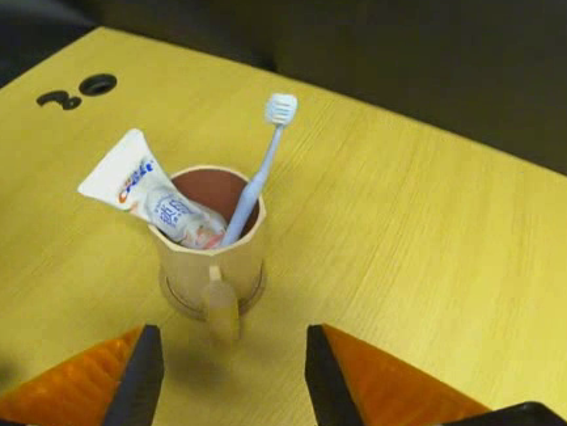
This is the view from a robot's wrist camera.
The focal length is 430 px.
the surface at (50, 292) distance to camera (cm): 31.5
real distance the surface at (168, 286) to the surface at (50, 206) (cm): 16.1
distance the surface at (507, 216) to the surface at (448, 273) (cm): 10.5
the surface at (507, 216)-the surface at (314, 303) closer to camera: surface at (314, 303)
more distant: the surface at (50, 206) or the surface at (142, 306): surface at (50, 206)
